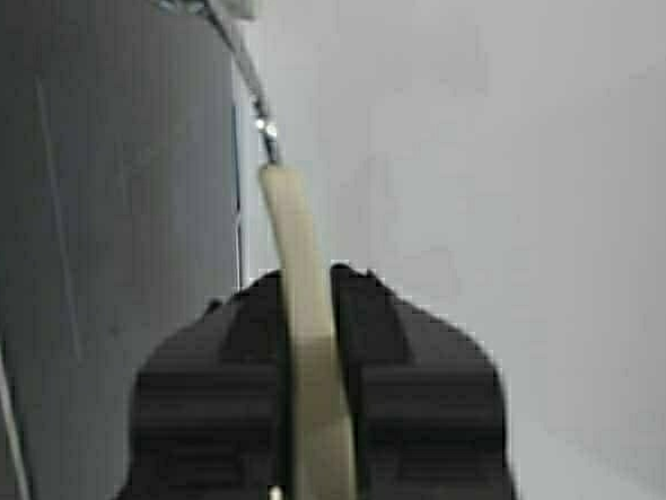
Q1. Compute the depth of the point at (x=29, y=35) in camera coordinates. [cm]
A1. 36 cm

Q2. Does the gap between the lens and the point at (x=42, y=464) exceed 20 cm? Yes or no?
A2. yes

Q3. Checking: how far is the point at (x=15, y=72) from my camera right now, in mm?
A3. 341 mm

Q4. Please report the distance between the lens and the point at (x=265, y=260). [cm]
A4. 109 cm

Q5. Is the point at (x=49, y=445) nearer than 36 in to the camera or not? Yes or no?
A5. yes

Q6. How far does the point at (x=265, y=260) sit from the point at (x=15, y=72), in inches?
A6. 30 in

